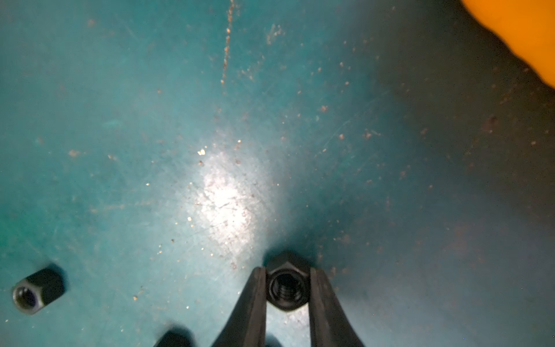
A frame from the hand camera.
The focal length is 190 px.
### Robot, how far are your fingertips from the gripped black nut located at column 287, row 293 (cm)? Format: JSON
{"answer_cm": 0.7}

